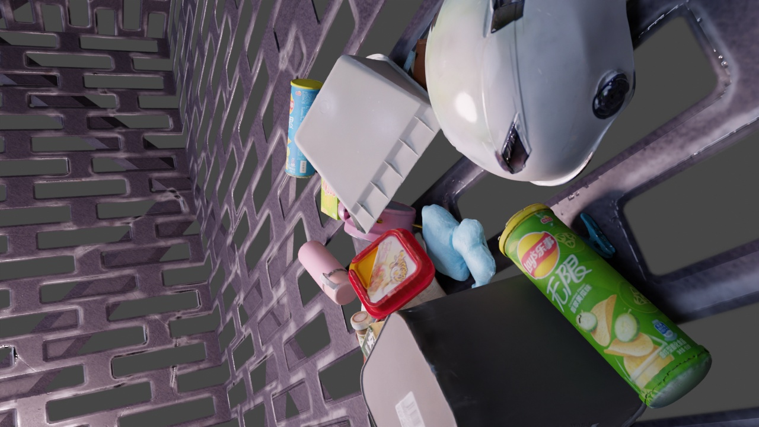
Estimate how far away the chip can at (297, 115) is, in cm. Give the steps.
Edge pixels: (306, 78), (300, 177)
Real span across the line of sight ≈ 22.2 cm
Apparent span = √((306 - 300)² + (177 - 78)²) = 99 px
Focal length ≈ 540 px
Depth = focal length · real span / apparent span = 540 · 22.2 / 99 = 121.1 cm
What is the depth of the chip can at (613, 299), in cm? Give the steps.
Edge pixels: (514, 214), (689, 390)
Real span across the line of sight ≈ 24.3 cm
Apparent span = √((689 - 514)² + (390 - 214)²) = 248 px
Depth = focal length · real span / apparent span = 540 · 24.3 / 248 = 52.9 cm
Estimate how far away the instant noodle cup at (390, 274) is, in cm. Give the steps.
Edge pixels: (353, 290), (431, 260)
Real span across the line of sight ≈ 12.5 cm
Apparent span = √((431 - 353)² + (290 - 260)²) = 84 px
Depth = focal length · real span / apparent span = 540 · 12.5 / 84 = 80.4 cm
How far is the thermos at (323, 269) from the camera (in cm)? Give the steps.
Edge pixels: (304, 243), (351, 302)
Real span across the line of sight ≈ 16.2 cm
Apparent span = √((351 - 304)² + (302 - 243)²) = 75 px
Depth = focal length · real span / apparent span = 540 · 16.2 / 75 = 116.6 cm
